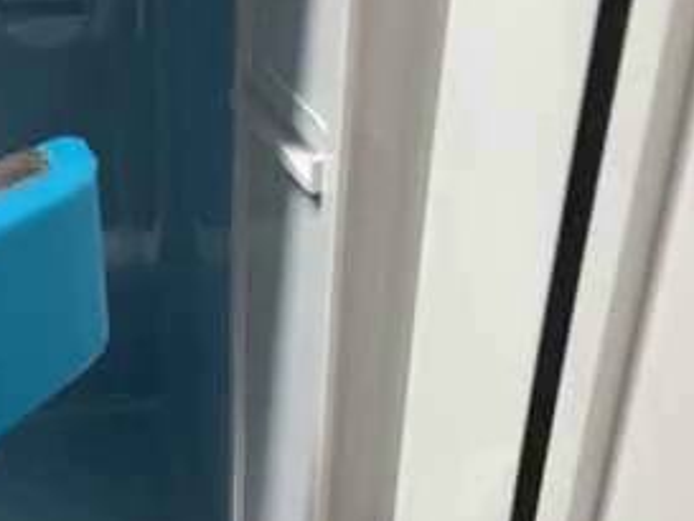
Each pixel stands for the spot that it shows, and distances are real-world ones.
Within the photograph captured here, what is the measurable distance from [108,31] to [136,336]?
112 millimetres

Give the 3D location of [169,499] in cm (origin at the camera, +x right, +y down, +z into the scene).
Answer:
(-6.0, 8.2, 37.0)

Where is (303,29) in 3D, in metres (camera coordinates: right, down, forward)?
(-0.008, -0.042, 0.211)

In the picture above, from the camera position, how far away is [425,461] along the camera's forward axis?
20.4cm

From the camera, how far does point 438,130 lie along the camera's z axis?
18.7cm

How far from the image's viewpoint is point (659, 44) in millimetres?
152

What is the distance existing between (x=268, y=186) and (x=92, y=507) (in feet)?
0.55

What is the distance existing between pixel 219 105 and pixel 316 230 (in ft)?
0.30

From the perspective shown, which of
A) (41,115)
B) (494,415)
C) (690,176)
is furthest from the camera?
(41,115)

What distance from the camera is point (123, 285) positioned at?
0.41 metres

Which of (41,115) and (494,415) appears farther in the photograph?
(41,115)

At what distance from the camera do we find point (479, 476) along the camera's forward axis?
193 millimetres

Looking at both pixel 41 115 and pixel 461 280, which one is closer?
pixel 461 280

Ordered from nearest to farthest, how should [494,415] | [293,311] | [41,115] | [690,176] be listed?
1. [690,176]
2. [494,415]
3. [293,311]
4. [41,115]

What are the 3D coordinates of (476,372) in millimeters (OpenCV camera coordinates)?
(21, 19, 189)

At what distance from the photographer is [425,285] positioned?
196mm

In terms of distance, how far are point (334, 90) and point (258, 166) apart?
0.06 metres

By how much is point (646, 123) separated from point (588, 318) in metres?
0.03

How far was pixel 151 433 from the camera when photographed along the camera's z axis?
40.8 centimetres

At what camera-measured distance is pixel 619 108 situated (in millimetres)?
158

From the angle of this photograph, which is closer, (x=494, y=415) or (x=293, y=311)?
(x=494, y=415)

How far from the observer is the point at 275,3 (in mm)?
230

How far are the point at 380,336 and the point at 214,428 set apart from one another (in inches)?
5.22
